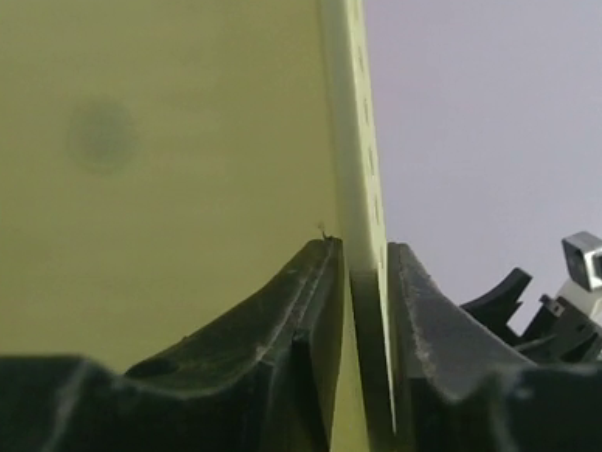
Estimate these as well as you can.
Question: What's the camera depth reading for pixel (397, 139) in millimetres? Just the number.
Answer: 871

Question: From the camera, how far is pixel (106, 50) in millimetres? Just the number.
Answer: 210

Question: Quick check: how far is pixel (551, 168) from pixel (397, 139) in millimetres? Just the number.
Answer: 229

Question: How far off is pixel (551, 168) from whoever took this picture in millimetres? Just the number.
Answer: 844

Question: Give me the depth of pixel (73, 106). Use millimetres. Just the number.
Answer: 218

Question: distance camera pixel (314, 224)
Use millimetres. Just the number.
Answer: 205

Question: If I drew a straight line from pixel (106, 50) to pixel (104, 148), how long would it be in millimetres? Just the number.
Answer: 33

Question: Pixel (16, 86): less than 400 mm from camera?
Answer: Yep

